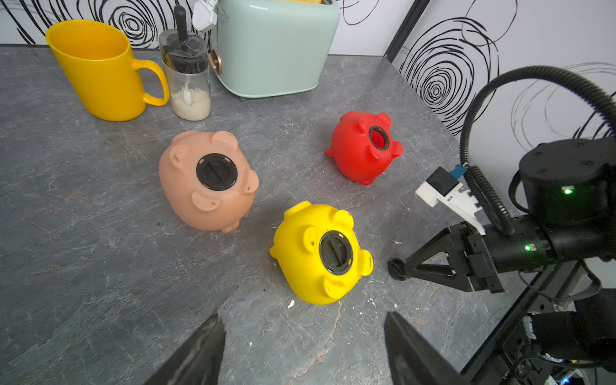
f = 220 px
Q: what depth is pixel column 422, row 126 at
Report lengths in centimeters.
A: I'd say 63.1 centimeters.
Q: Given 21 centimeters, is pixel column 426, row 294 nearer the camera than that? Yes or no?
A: No
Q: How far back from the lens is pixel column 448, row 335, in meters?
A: Depth: 0.345 meters.
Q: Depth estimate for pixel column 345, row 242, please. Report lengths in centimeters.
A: About 25.9 centimeters.
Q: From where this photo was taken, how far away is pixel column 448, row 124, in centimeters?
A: I'd estimate 72.4 centimeters.
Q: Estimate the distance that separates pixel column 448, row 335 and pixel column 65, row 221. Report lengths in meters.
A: Best guess: 0.545 meters.
